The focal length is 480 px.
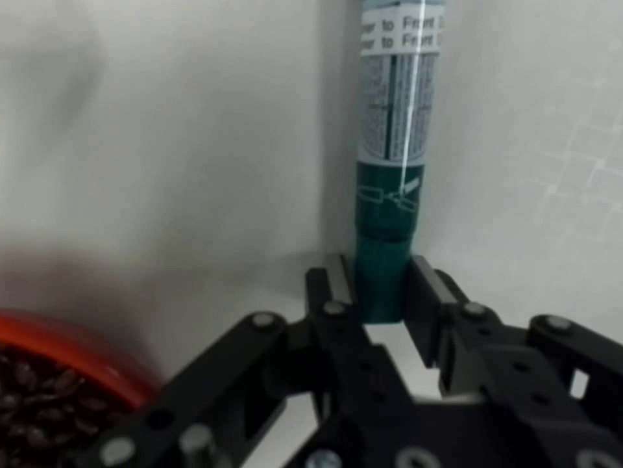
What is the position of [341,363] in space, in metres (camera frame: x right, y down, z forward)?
(0.006, 0.027, 0.100)

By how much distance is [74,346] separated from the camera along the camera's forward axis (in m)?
0.11

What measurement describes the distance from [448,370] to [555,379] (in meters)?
0.04

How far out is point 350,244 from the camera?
0.16m

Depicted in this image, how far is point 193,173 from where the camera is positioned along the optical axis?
6.10 inches

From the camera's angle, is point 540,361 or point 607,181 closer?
point 540,361

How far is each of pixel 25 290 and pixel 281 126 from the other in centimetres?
10.7

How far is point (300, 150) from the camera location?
0.15 meters

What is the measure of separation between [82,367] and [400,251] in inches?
3.75

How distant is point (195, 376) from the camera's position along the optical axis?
0.10 meters

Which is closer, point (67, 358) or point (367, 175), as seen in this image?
point (67, 358)

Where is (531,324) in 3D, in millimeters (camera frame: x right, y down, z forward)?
(57, 23, 127)

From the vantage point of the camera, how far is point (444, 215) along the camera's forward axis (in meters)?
0.16

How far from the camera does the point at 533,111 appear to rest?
0.511 feet

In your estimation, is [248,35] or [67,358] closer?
[67,358]

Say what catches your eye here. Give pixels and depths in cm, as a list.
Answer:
- marker (394, 124): 13.5 cm

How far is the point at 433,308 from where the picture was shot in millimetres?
140

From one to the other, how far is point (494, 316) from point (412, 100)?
6.2cm
